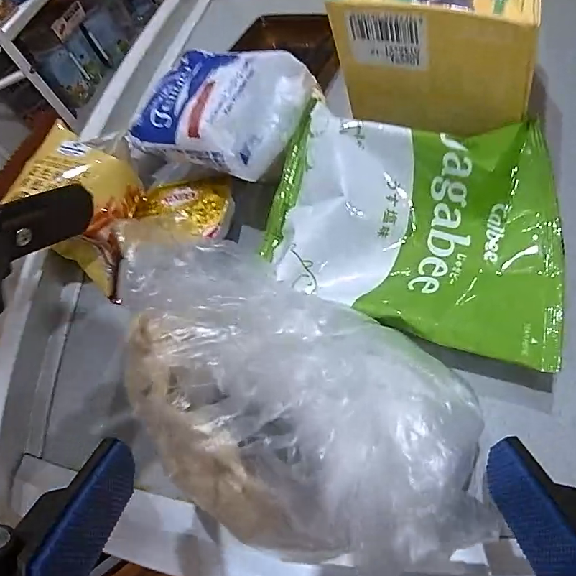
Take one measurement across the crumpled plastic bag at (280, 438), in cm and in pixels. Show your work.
Actual size ≈ 6.7 cm
Edges: (229, 531), (352, 309)
Size in pixels = √((352 - 229)² + (531 - 309)²) = 254 px
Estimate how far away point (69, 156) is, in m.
0.17
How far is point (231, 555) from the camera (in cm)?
13.3
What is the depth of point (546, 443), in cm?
13.0
